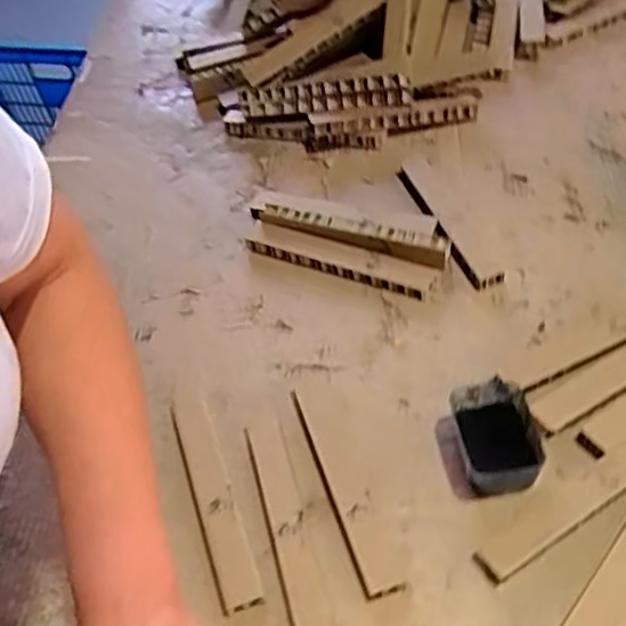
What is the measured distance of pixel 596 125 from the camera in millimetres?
816

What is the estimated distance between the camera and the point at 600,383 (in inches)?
22.62

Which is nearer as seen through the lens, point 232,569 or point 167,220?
point 232,569

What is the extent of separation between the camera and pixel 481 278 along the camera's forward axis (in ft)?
2.197

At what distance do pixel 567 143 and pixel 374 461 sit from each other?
440mm

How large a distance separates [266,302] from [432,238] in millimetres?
168

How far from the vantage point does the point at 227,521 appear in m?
0.527

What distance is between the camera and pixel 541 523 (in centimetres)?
50.5

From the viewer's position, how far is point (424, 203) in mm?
730

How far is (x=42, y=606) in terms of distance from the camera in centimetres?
51.4

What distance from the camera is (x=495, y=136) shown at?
0.797 metres

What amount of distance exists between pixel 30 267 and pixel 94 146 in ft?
1.694

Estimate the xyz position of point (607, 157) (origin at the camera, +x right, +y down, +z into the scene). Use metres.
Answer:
(0.318, -0.167, 0.779)

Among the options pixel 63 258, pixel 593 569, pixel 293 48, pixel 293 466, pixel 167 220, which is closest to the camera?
pixel 63 258

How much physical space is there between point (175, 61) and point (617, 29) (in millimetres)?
572

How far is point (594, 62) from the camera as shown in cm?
92.0

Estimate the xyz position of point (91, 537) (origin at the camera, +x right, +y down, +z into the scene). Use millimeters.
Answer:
(-120, 122, 387)

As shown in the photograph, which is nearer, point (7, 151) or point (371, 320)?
point (7, 151)

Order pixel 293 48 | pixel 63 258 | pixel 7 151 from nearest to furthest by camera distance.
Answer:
pixel 7 151 → pixel 63 258 → pixel 293 48

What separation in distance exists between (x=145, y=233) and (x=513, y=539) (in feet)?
1.618

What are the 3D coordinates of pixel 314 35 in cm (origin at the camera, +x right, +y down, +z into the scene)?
(0.2, -32.2, 86.9)

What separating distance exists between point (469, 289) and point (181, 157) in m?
0.373

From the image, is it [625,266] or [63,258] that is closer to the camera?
[63,258]
